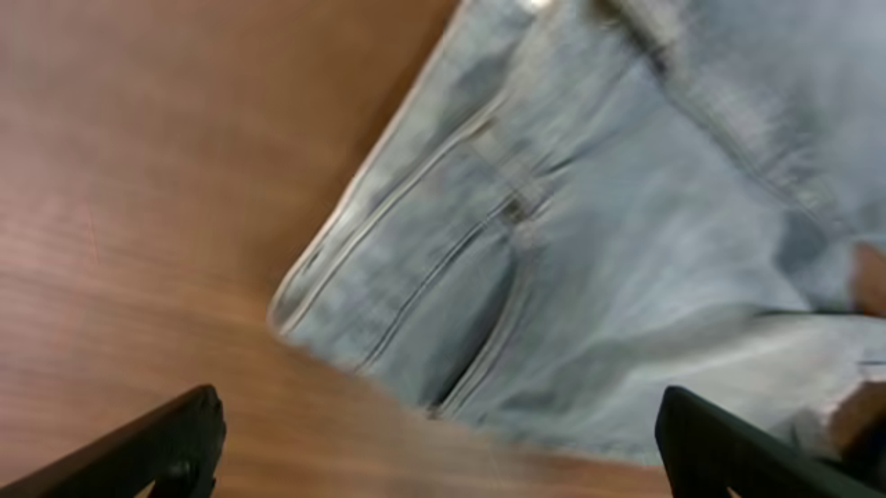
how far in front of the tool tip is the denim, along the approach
The denim lies ahead of the gripper tips, along the gripper axis, by 0.135 m.
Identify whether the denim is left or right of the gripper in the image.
The lateral correction needed for the denim is to the right.
